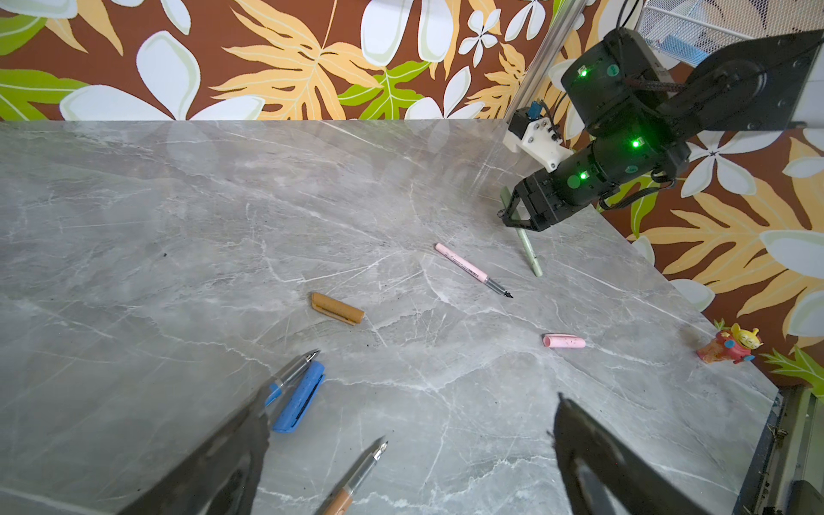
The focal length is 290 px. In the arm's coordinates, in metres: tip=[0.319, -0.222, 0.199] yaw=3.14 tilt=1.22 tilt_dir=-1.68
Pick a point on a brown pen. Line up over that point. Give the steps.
Brown pen: at (341, 496)
Going straight down, the gripper lands at: (342, 488)
Gap right in the image ≈ 0.000 m
Gap up in the image ≈ -0.004 m
Image right, in the arm's axes = (cos(yaw), sin(yaw)) = (cos(3.14), sin(3.14)) = (-1.000, 0.002)
Image up, in the arm's axes = (-sin(yaw), cos(yaw)) = (-0.002, -1.000)
Move = gap right × image right + gap up × image up = 0.000 × (-1.000, 0.002) + (-0.004) × (-0.002, -1.000) = (0.000, 0.004) m
New position = tip + move = (0.319, -0.222) + (0.000, 0.004) = (0.319, -0.218) m
Distance to move = √(0.000² + 0.004²) = 0.004 m
Lined up already (within 0.02 m)? 0.004 < 0.02, so yes
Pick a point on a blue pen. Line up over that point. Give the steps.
Blue pen: at (293, 371)
Going straight down, the gripper lands at: (342, 488)
Gap right in the image ≈ -0.055 m
Gap up in the image ≈ 0.078 m
Image right, in the arm's axes = (cos(yaw), sin(yaw)) = (cos(3.14), sin(3.14)) = (-1.000, 0.002)
Image up, in the arm's axes = (-sin(yaw), cos(yaw)) = (-0.002, -1.000)
Move = gap right × image right + gap up × image up = -0.055 × (-1.000, 0.002) + 0.078 × (-0.002, -1.000) = (0.055, -0.078) m
New position = tip + move = (0.319, -0.222) + (0.055, -0.078) = (0.374, -0.300) m
Distance to move = √(0.055² + (-0.078)²) = 0.095 m
Lined up already (within 0.02 m)? 0.095 ≥ 0.02, so no
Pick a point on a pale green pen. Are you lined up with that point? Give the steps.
Pale green pen: at (528, 249)
Going straight down, the gripper lands at: (342, 488)
Gap right in the image ≈ 0.248 m
Gap up in the image ≈ 0.284 m
Image right, in the arm's axes = (cos(yaw), sin(yaw)) = (cos(3.14), sin(3.14)) = (-1.000, 0.002)
Image up, in the arm's axes = (-sin(yaw), cos(yaw)) = (-0.002, -1.000)
Move = gap right × image right + gap up × image up = 0.248 × (-1.000, 0.002) + 0.284 × (-0.002, -1.000) = (-0.249, -0.284) m
New position = tip + move = (0.319, -0.222) + (-0.249, -0.284) = (0.070, -0.506) m
Distance to move = √((-0.249)² + (-0.284)²) = 0.378 m
Lined up (within 0.02 m)? 0.378 ≥ 0.02, so no
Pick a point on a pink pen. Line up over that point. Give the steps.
Pink pen: at (442, 249)
Going straight down, the gripper lands at: (342, 488)
Gap right in the image ≈ 0.102 m
Gap up in the image ≈ 0.252 m
Image right, in the arm's axes = (cos(yaw), sin(yaw)) = (cos(3.14), sin(3.14)) = (-1.000, 0.002)
Image up, in the arm's axes = (-sin(yaw), cos(yaw)) = (-0.002, -1.000)
Move = gap right × image right + gap up × image up = 0.102 × (-1.000, 0.002) + 0.252 × (-0.002, -1.000) = (-0.103, -0.252) m
New position = tip + move = (0.319, -0.222) + (-0.103, -0.252) = (0.216, -0.474) m
Distance to move = √((-0.103)² + (-0.252)²) = 0.272 m
Lined up already (within 0.02 m)? 0.272 ≥ 0.02, so no
